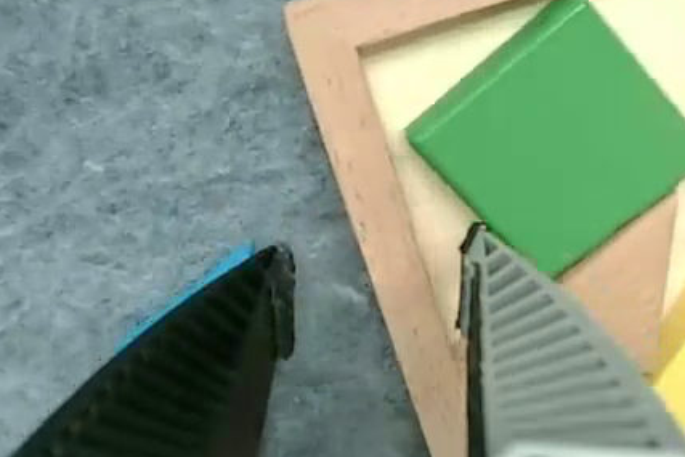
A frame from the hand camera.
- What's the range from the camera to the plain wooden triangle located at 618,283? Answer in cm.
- 12.2 cm
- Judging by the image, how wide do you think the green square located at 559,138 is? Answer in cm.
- 3.4 cm
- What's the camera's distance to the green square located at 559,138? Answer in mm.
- 115 mm
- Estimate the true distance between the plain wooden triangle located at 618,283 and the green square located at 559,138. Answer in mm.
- 28 mm
